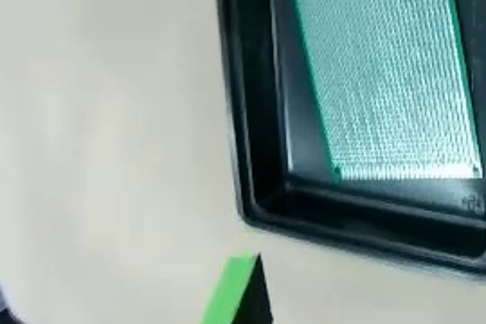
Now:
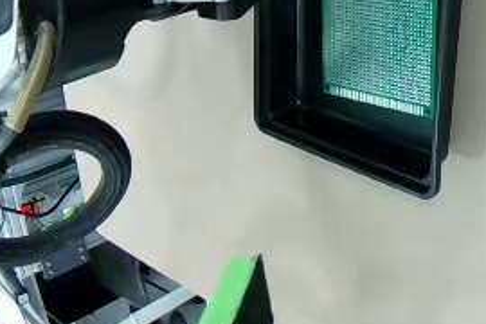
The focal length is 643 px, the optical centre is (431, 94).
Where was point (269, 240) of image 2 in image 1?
out of view
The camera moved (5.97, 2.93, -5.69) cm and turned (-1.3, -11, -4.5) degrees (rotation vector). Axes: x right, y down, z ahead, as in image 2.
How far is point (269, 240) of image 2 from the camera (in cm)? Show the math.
In image 1: out of view, so can't triangulate
Depth ≈ 46.9 cm
